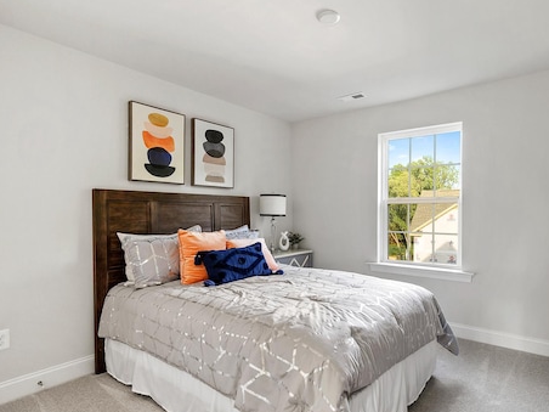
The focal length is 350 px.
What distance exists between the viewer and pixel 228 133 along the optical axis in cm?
399

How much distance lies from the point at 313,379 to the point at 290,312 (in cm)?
45

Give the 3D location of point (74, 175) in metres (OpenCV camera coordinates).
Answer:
(-1.52, -0.23, 2.85)

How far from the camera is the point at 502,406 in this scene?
83.4 inches

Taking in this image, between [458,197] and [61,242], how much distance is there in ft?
11.7

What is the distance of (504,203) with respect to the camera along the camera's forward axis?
3091 millimetres

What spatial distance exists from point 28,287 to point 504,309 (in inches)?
154

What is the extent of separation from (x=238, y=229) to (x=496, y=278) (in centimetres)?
259

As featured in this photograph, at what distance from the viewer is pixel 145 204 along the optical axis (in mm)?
3192

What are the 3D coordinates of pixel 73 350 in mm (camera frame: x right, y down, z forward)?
(-1532, 1116, 2816)

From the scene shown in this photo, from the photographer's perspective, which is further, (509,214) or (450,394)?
(509,214)

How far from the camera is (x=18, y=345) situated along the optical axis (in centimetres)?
256

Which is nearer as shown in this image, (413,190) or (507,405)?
(507,405)

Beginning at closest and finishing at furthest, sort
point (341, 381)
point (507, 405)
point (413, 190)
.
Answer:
1. point (341, 381)
2. point (507, 405)
3. point (413, 190)

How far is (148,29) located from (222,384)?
230cm

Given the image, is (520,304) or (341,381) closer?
(341,381)

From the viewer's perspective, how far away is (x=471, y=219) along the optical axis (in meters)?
3.30

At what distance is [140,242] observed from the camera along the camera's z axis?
2.87 meters

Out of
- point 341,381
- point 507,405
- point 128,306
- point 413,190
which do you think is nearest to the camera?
point 341,381

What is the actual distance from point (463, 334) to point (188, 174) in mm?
3177

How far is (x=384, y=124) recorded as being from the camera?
394 centimetres

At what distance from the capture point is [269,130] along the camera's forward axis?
4.55m

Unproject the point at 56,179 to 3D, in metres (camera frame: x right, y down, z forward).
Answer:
(-1.60, -0.19, 2.75)
